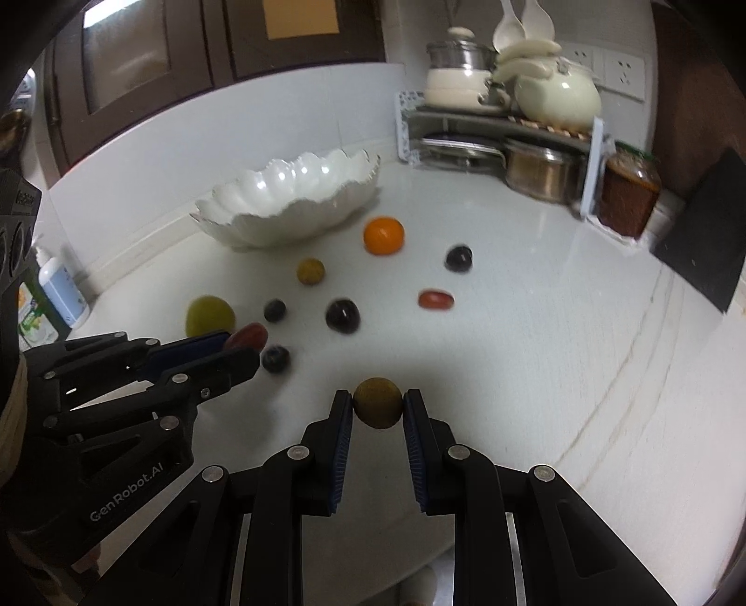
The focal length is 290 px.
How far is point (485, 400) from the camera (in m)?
0.18
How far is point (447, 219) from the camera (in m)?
0.36
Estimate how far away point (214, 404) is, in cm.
19.1
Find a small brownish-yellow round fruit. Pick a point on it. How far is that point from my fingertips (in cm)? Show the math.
Where the fingertips would meet: pixel (379, 399), depth: about 12.9 cm
Small brownish-yellow round fruit: pixel (376, 398), depth: about 11.7 cm
Forward = object depth - fingertip depth = 11.7 - 12.9 = -1.2 cm
Right of the fingertips: about -0.1 cm
Down from the fingertips: about -0.4 cm
Straight-line distance = sqrt(forward^2 + right^2 + down^2) = sqrt((-1.2)^2 + (-0.1)^2 + (-0.4)^2) = 1.3 cm
